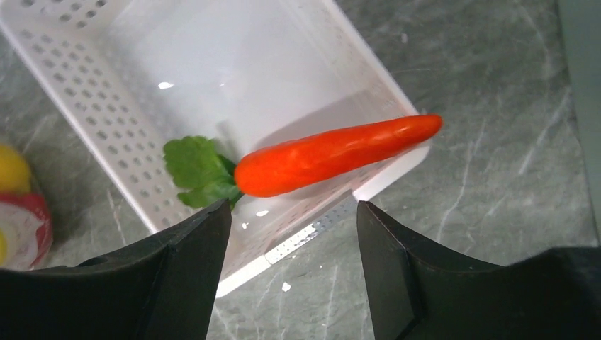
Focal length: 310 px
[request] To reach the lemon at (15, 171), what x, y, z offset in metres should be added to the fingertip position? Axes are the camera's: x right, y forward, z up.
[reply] (-0.294, 0.165, 0.015)
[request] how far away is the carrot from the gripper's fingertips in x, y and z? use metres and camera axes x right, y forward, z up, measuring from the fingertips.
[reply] (0.002, 0.079, 0.023)
